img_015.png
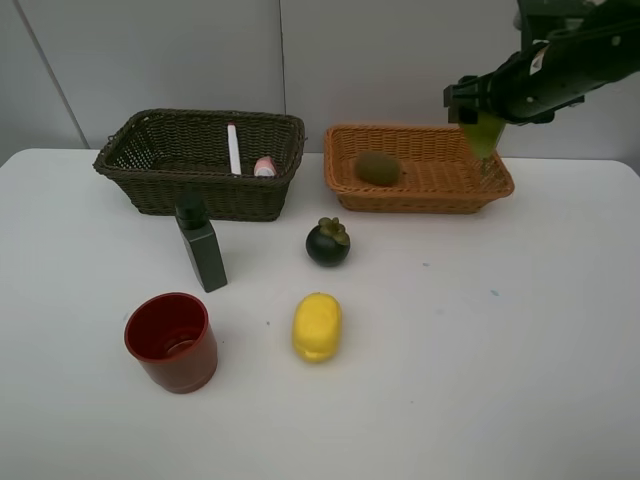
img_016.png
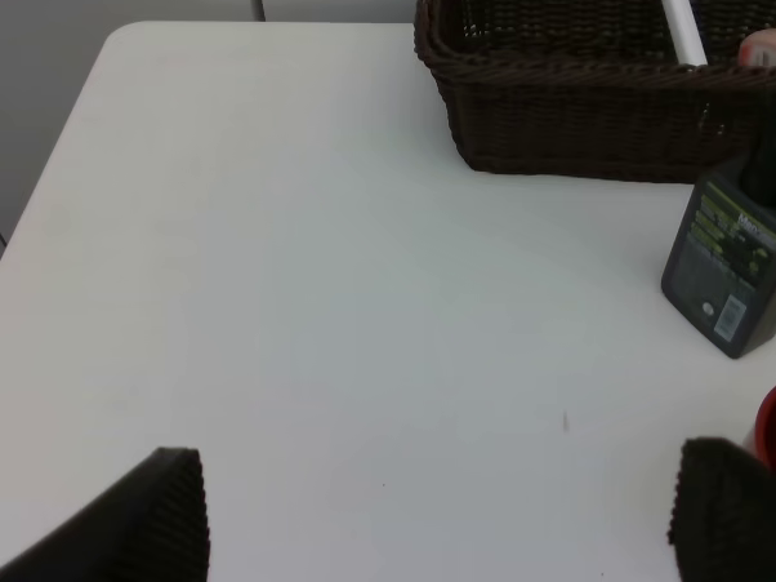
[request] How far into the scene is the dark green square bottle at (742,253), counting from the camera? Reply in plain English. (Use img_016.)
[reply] Its depth is about 16.0 inches.
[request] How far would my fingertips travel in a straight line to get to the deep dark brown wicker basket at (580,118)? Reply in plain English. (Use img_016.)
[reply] 16.1 inches away.
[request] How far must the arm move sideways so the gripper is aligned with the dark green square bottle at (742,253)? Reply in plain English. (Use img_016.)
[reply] Best guess: 6.5 inches to the right.
